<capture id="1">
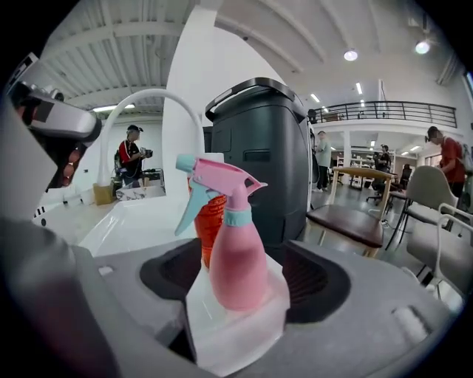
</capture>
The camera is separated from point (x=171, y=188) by 24 inches.
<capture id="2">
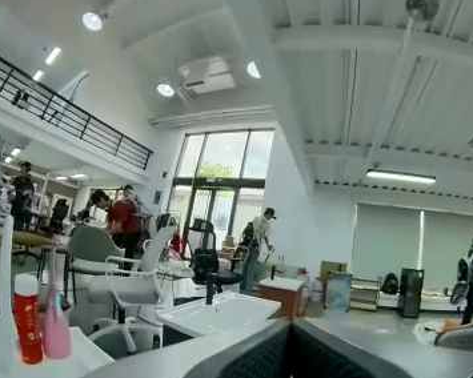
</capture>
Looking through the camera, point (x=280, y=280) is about 86 inches away.
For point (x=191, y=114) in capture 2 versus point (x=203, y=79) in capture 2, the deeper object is point (x=191, y=114) in capture 2.
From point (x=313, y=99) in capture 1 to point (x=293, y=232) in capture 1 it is 262 inches.
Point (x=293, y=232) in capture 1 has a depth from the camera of 20 inches.
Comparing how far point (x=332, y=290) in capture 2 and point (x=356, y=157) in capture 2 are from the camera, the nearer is point (x=356, y=157) in capture 2.
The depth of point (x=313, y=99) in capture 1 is 160 inches.
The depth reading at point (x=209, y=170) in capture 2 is 254 inches.
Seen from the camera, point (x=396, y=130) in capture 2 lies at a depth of 87 inches.
